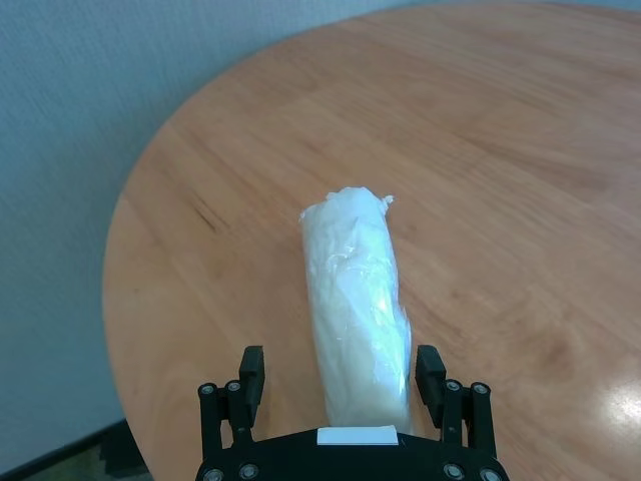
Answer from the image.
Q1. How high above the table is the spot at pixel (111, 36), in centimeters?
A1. About 4.3 cm

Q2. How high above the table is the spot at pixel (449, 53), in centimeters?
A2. About 0.0 cm

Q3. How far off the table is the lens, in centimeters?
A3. About 19.1 cm

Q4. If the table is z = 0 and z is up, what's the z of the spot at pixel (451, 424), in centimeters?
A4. About 5.5 cm

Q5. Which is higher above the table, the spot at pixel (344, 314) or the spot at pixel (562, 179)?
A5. The spot at pixel (344, 314)

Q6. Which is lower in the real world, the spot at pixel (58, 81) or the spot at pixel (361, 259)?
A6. The spot at pixel (58, 81)

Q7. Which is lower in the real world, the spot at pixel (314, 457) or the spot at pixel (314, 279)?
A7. The spot at pixel (314, 279)

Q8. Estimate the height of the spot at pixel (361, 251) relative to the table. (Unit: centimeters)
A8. About 4.5 cm

